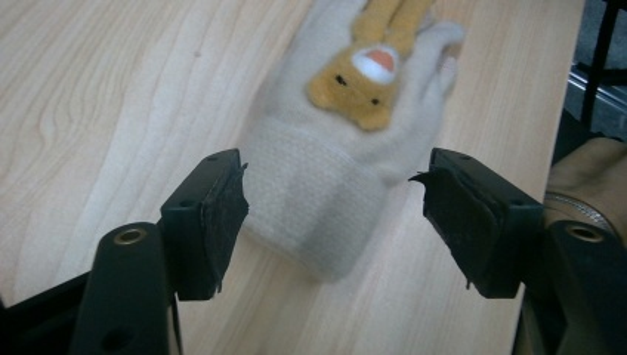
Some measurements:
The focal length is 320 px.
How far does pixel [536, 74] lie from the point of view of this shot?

9.0 in

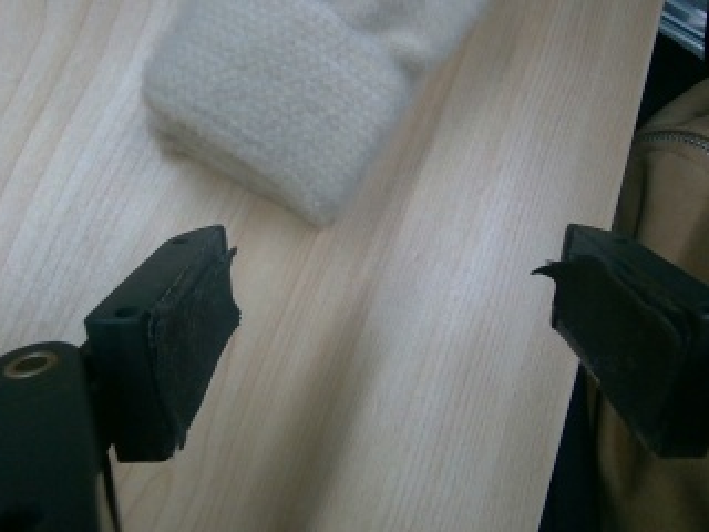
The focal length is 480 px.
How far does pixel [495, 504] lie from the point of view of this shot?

6.6 in

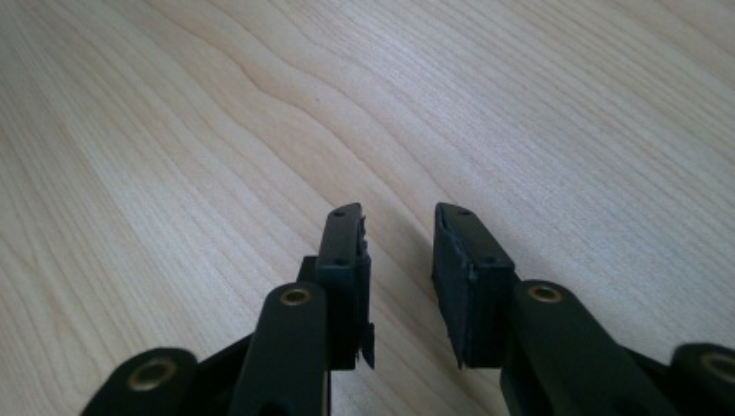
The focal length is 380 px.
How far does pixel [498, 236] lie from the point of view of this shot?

4.7 in

